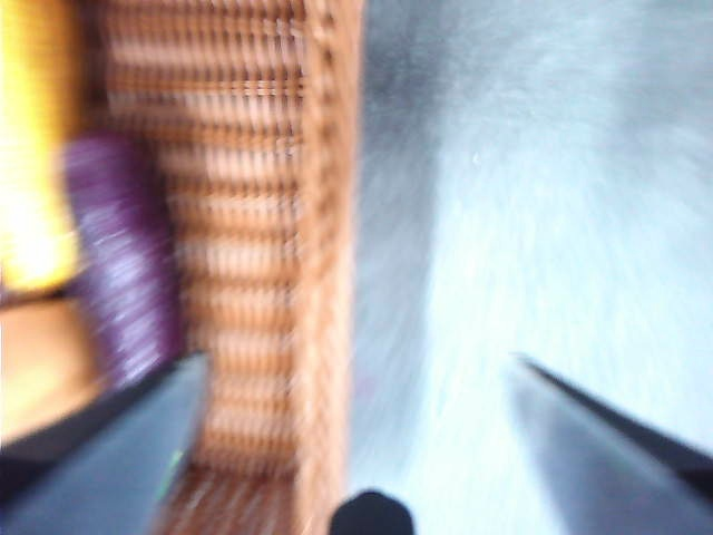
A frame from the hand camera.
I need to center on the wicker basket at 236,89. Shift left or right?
left
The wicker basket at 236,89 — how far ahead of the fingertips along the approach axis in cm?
approx. 11.1 cm
